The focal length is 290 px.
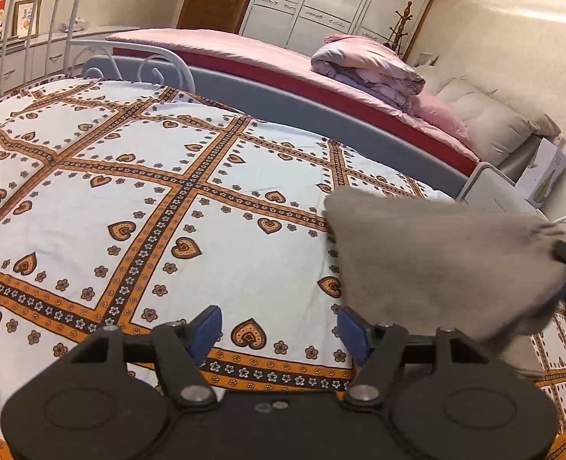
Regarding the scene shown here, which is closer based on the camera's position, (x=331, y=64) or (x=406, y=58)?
(x=331, y=64)

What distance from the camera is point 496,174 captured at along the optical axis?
1.078 meters

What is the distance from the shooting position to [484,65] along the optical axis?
1.598 metres

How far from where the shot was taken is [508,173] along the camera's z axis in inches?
45.17

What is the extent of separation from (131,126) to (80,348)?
42.9 cm

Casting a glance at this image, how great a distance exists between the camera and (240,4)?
2.912 meters

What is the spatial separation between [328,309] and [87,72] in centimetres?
82.2

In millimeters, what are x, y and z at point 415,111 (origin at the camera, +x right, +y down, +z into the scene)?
(666, -605, 1248)

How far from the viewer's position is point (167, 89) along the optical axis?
0.562m

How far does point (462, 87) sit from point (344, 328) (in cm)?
216.5

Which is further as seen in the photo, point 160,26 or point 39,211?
point 160,26

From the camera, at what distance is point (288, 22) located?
9.790 ft

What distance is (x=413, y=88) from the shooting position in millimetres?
1138

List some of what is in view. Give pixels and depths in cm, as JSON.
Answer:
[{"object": "heart-patterned bedspread", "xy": [135, 183], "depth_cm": 28.7}]

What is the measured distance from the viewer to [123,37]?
36.07 inches

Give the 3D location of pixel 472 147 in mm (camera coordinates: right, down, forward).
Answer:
(1020, -461, 1248)

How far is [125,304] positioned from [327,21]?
3.960 meters

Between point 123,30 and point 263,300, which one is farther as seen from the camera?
point 123,30
